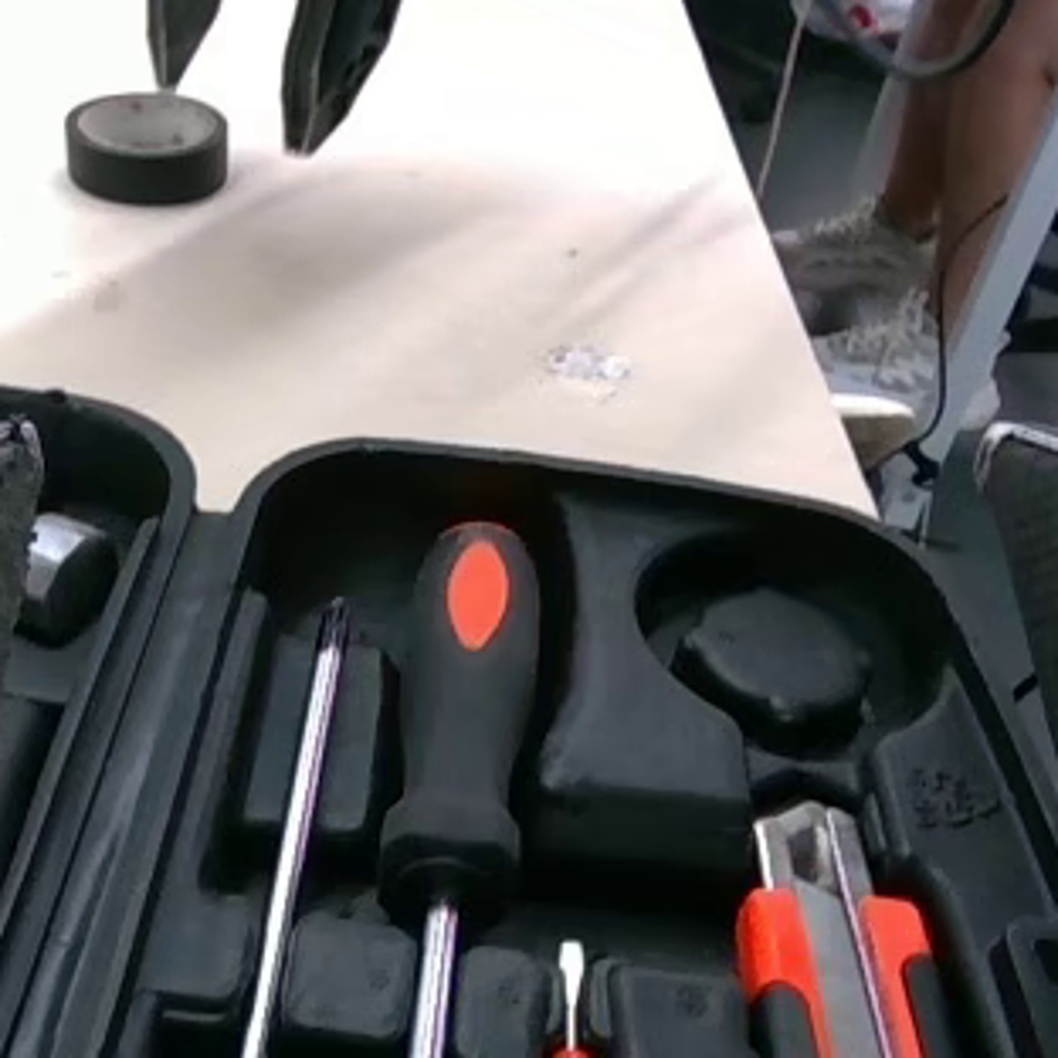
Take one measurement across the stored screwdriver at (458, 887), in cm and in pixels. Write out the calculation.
Real size ≈ 1.8 cm
Endpoints: (380, 881), (505, 892)
Size in pixels = √((505 − 380)² + (892 − 881)²) = 125 px
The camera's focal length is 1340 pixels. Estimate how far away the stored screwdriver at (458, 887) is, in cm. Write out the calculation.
Depth = focal length × real size ÷ size in pixels = 1340 × 1.8 ÷ 125 = 19.3 cm
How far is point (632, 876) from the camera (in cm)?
20.9
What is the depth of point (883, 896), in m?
0.211
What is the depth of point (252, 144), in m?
0.478
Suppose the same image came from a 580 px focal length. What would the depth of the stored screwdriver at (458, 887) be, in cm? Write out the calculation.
Depth = focal length × real size ÷ size in pixels = 580 × 1.8 ÷ 125 = 8.4 cm
